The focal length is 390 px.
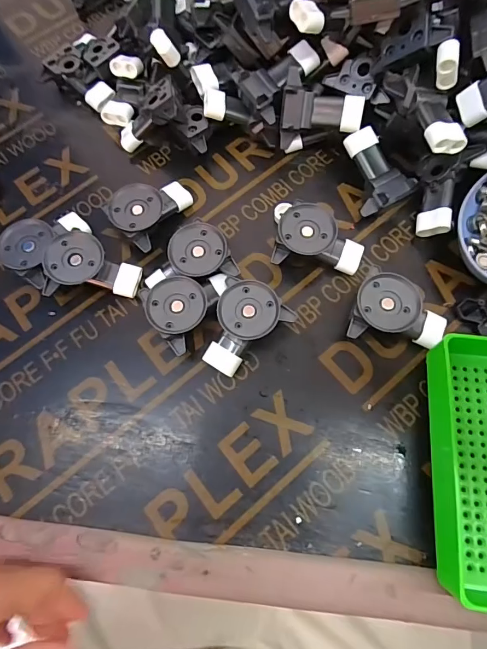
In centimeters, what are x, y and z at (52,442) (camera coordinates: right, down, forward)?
(-13.3, 8.2, 27.0)

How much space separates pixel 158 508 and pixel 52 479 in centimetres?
7.6

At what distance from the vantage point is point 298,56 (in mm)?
316

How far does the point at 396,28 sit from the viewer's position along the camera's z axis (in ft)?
0.894

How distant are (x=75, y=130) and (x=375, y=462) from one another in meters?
0.383

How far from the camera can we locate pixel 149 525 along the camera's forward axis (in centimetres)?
25.3

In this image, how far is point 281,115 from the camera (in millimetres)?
319

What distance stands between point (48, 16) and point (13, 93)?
0.368 ft

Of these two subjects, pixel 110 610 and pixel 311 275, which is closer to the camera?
pixel 311 275

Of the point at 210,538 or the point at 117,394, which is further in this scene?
the point at 117,394

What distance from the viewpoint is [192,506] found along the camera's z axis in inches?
10.03

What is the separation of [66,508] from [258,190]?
0.928ft

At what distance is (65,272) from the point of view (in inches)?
11.24

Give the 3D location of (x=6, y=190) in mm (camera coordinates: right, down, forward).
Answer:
(-211, -119, 345)

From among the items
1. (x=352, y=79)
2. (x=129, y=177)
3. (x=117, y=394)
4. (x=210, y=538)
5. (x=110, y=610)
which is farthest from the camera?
(x=110, y=610)

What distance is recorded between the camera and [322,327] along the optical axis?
293 millimetres

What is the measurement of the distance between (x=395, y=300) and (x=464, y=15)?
0.668 feet

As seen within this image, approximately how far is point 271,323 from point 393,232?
136mm

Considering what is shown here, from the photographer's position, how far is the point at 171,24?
34.0 cm

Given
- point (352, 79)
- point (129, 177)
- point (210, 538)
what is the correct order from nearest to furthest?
point (210, 538), point (352, 79), point (129, 177)

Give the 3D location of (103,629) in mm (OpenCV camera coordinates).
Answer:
(-137, 299, 382)

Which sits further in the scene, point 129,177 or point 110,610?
point 110,610

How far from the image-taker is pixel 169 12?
0.340 meters
